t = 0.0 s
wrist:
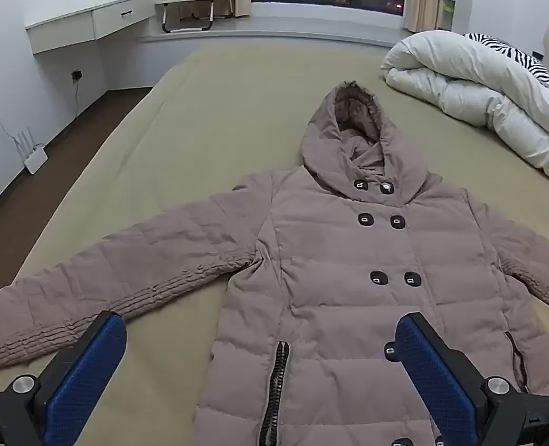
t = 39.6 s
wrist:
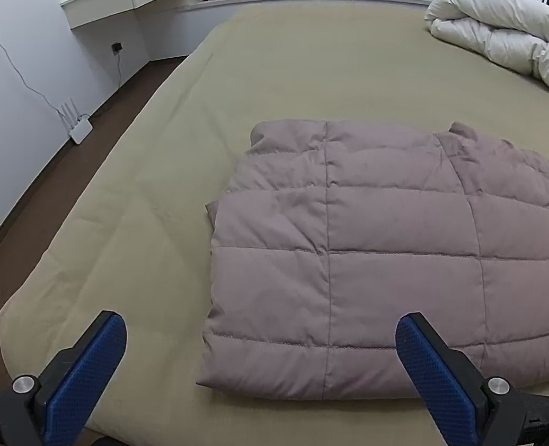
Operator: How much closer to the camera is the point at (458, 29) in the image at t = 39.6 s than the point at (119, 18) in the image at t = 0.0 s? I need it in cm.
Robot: 69.3 cm
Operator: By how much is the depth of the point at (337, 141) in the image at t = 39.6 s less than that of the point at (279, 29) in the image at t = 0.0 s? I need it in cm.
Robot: 181.0 cm
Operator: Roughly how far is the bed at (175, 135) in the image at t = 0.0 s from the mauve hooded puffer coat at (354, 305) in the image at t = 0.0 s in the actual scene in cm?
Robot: about 60.3 cm
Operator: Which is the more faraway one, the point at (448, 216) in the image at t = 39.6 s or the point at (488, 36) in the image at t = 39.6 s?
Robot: the point at (488, 36) in the image at t = 39.6 s
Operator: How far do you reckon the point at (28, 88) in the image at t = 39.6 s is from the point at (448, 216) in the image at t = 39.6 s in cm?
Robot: about 180.7 cm
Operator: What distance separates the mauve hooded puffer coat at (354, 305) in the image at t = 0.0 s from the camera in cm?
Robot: about 42.6 cm
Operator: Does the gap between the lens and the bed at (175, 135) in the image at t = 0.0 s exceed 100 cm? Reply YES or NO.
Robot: NO
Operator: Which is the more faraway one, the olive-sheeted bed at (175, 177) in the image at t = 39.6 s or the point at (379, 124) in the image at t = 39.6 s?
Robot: the olive-sheeted bed at (175, 177) in the image at t = 39.6 s
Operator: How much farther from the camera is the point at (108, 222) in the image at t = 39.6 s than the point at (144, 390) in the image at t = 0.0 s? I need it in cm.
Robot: 5.4 cm
